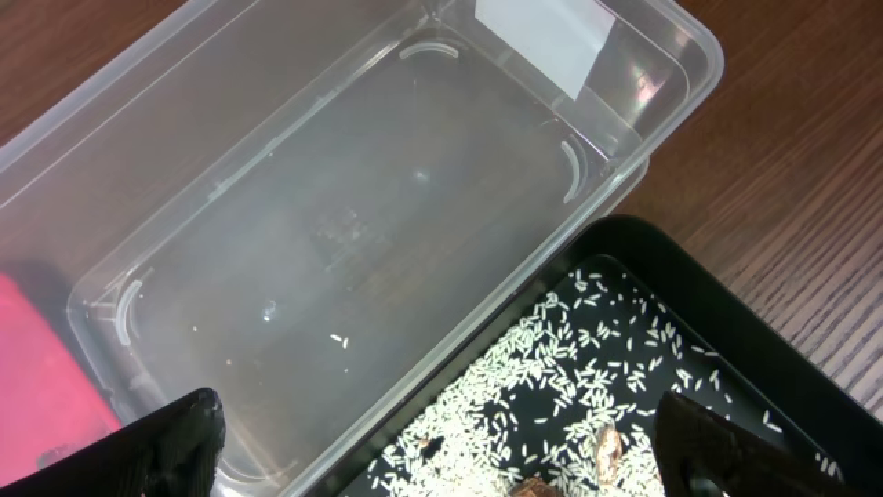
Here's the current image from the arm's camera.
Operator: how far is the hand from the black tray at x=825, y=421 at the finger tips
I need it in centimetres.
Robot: 21.7 cm in a straight line.
